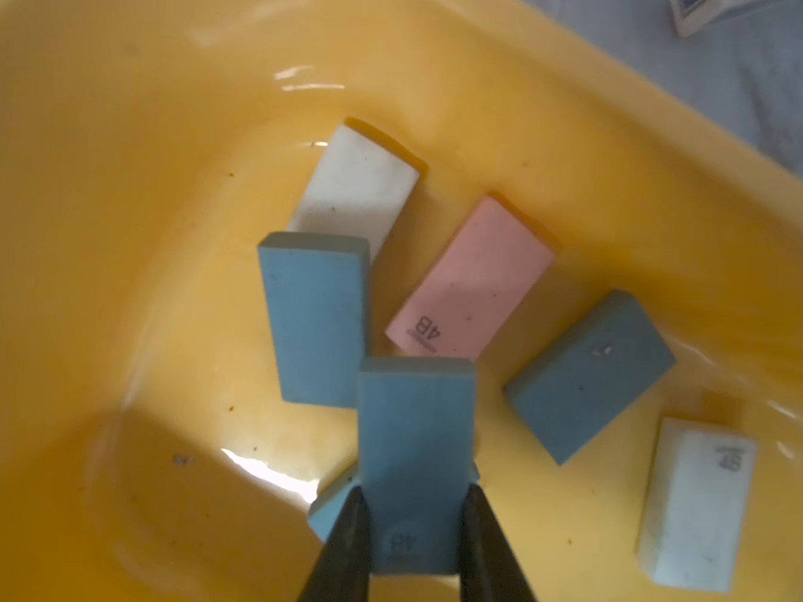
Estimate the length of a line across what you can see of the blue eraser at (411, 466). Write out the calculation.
Physical size ≈ 2.4 cm
Endpoints: (358, 466), (474, 466)
Size in the image = 474 - 358 = 116 px
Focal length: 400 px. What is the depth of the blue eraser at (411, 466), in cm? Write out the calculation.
Depth = focal length * physical size / size in the image = 400 * 2.4 / 116 = 8.3 cm
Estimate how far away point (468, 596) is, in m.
0.081
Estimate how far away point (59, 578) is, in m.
0.100
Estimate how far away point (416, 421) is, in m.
0.082
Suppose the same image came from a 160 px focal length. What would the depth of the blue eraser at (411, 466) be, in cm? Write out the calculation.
Depth = focal length * physical size / size in the image = 160 * 2.4 / 116 = 3.3 cm
